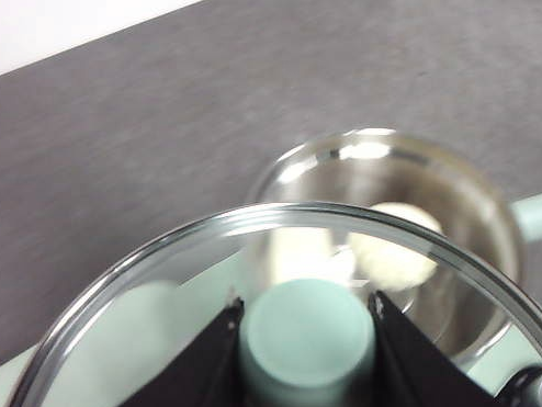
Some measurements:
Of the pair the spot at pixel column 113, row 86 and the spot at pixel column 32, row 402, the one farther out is the spot at pixel column 113, row 86.
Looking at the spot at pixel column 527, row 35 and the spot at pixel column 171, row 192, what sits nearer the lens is the spot at pixel column 171, row 192.
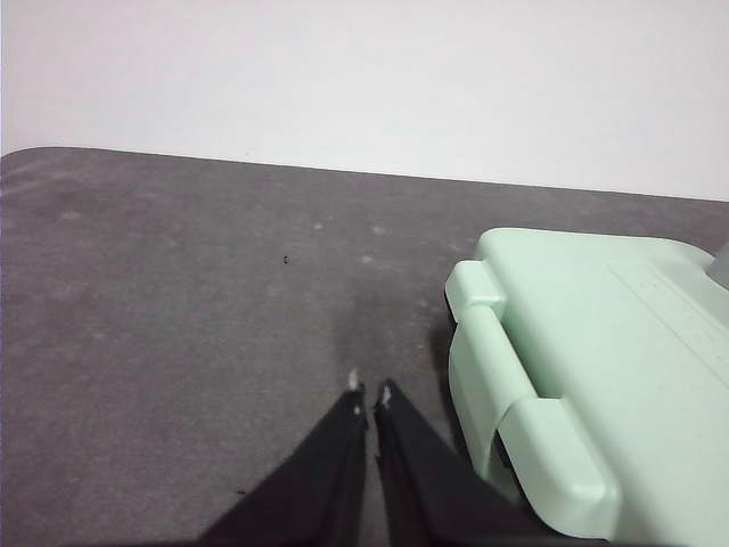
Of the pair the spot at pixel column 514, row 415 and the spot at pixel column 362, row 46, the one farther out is the spot at pixel column 362, row 46.
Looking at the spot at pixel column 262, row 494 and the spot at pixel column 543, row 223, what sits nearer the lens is the spot at pixel column 262, row 494.
